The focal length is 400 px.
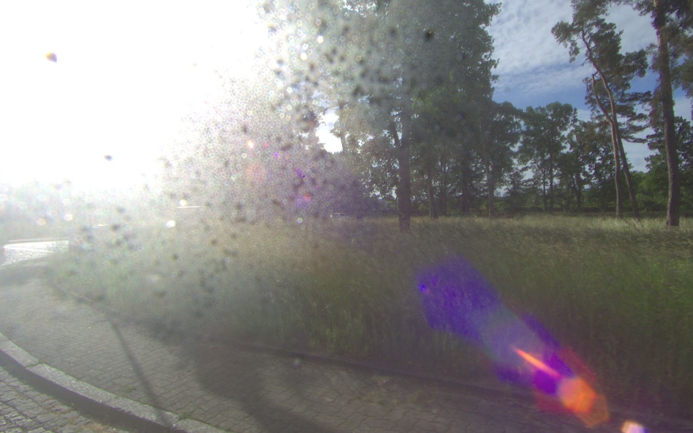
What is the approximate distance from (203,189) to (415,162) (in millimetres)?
40056

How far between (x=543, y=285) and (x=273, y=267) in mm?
3239

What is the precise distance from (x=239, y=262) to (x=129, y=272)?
221cm

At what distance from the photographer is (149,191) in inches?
1888

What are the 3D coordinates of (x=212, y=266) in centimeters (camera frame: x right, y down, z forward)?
(-196, 71, 596)

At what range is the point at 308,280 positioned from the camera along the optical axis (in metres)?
5.11

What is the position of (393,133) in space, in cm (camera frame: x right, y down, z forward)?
(249, -424, 2138)

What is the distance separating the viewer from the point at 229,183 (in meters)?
17.0

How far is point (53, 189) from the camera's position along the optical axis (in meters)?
54.9

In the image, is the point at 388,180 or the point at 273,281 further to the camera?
the point at 388,180

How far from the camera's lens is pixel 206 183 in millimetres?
55225

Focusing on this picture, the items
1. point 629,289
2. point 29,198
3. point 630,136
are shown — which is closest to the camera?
point 629,289

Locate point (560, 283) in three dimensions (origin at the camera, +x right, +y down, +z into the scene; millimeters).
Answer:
(2020, 604, 3754)

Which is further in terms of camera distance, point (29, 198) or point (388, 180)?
point (29, 198)

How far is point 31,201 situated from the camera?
57.9 metres

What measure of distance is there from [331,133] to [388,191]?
17.7ft

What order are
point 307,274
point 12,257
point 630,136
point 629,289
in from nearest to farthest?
point 629,289 → point 307,274 → point 12,257 → point 630,136

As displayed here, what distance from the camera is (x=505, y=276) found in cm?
381

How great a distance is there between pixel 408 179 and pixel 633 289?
638 inches

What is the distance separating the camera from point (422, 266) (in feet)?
14.1

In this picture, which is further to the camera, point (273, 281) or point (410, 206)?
point (410, 206)

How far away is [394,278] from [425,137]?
15968 millimetres

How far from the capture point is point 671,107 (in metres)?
6.77
